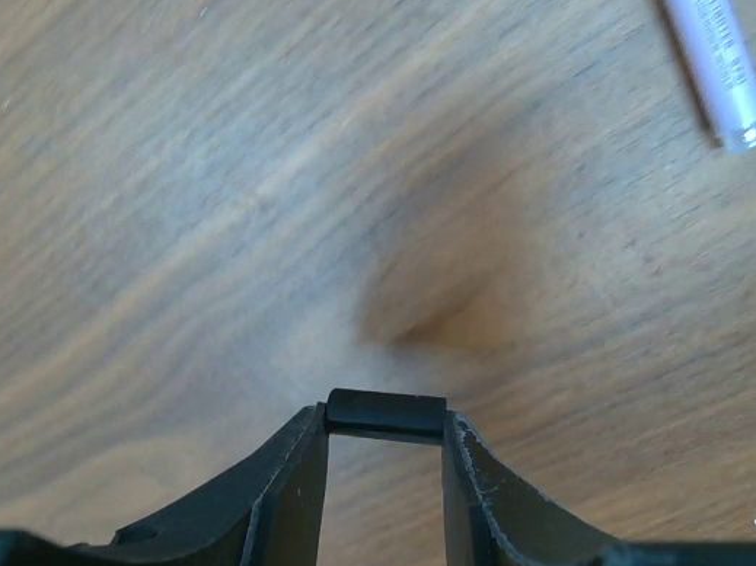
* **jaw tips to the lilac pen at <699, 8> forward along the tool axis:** 52 mm.
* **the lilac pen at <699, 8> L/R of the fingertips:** Right.
